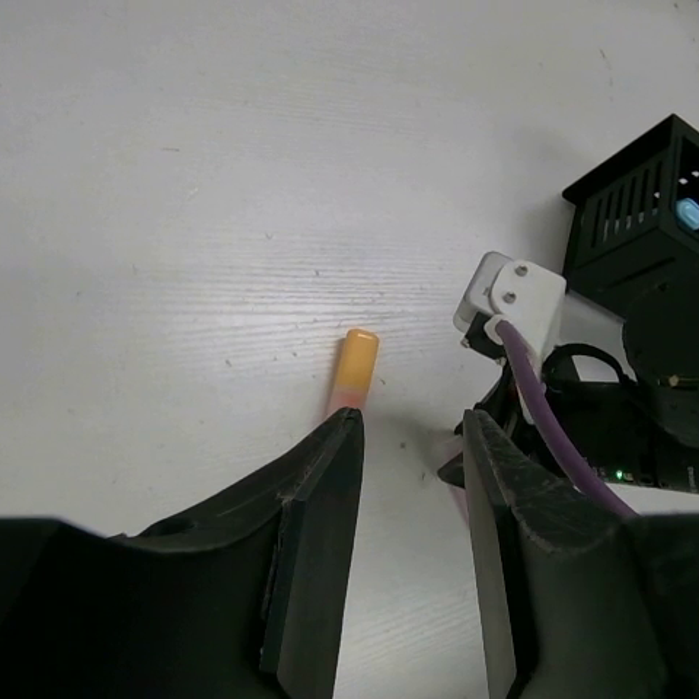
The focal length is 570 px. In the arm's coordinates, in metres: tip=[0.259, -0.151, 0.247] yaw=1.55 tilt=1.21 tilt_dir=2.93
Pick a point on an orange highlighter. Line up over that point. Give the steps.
Orange highlighter: at (360, 348)
Spot straight below the gripper: (254, 478)
Error right in the image ≈ 0.060 m
Error up in the image ≈ 0.087 m
Image right, in the arm's axes = (cos(yaw), sin(yaw)) = (cos(1.55), sin(1.55)) = (0.021, 1.000)
Image up, in the arm's axes = (-sin(yaw), cos(yaw)) = (-1.000, 0.021)
Move = error right × image right + error up × image up = 0.060 × (0.021, 1.000) + 0.087 × (-1.000, 0.021) = (-0.086, 0.062) m
Goal = tip + move = (0.259, -0.151) + (-0.086, 0.062) = (0.173, -0.089) m
Length of the move = √((-0.086)² + 0.062²) = 0.106 m
Lined up before moving (within 0.02 m)? 0.106 ≥ 0.02, so no
